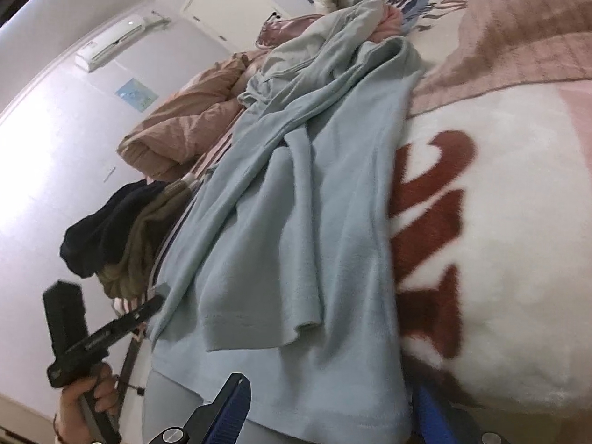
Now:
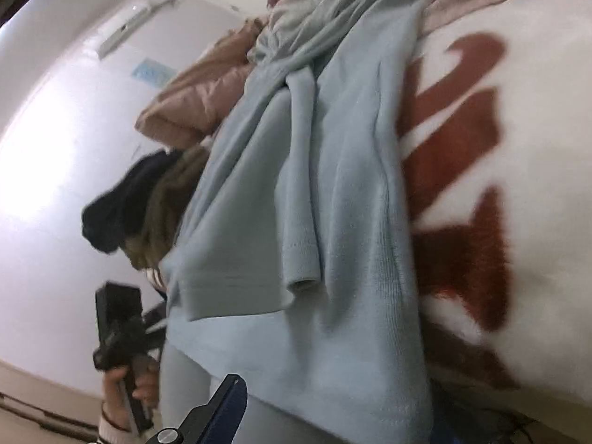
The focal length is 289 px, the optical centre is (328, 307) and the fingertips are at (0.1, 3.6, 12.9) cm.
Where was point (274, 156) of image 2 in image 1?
[277, 214]
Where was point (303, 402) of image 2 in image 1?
[295, 422]
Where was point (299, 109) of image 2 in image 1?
[301, 175]
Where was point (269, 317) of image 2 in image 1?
[264, 352]
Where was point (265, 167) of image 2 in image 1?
[269, 224]
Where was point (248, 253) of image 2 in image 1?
[254, 297]
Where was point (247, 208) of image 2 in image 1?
[254, 259]
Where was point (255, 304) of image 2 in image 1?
[263, 341]
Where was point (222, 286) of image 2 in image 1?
[237, 324]
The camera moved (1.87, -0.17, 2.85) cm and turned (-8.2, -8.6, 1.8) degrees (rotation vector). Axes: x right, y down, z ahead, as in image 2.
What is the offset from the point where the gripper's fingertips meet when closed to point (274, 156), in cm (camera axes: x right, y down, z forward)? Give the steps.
In image 1: (277, 214)
Lens distortion: large, but it has little effect on this depth
Without the rotation = (277, 214) rotated by (8.2, 8.6, -1.8) degrees = (316, 169)
Parallax in x = 316 - 274 = 42 px
Pixels from centre = 316 - 328 = -12 px
Depth = (focal length × move right - pixels from centre × move ahead) / parallax = (289 × 1.87 - (-12) × 2.85) / 42 = (540.43 - (-34.2)) / 42 = 574.63 / 42 = 13.7 cm
Right of the camera ≈ -2.9 cm
Down from the camera ≈ -8.1 cm
From the fingertips = (right, down, depth) - fingertips = (-2.9, -8.1, 13.7) - (0.1, 3.6, 12.9) = (-3.0, -11.7, 0.8) cm
Is that point where the fingertips would close? no
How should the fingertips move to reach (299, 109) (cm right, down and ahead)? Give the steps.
In image 1: (301, 175)
Lens distortion: large, but it has little effect on this depth
Without the rotation = (301, 175) rotated by (8.2, 8.6, -1.8) degrees = (339, 122)
Parallax in x = 339 - 299 = 40 px
Pixels from centre = 339 - 328 = 11 px
Depth = (focal length × move right - pixels from centre × move ahead) / parallax = (289 × 1.87 - 11 × 2.85) / 40 = (540.43 - 31.35) / 40 = 509.08 / 40 = 12.7 cm
Right of the camera ≈ -1.6 cm
Down from the camera ≈ -10.6 cm
From the fingertips = (right, down, depth) - fingertips = (-1.6, -10.6, 12.7) - (0.1, 3.6, 12.9) = (-1.7, -14.2, -0.2) cm
Is that point where the fingertips would close? no
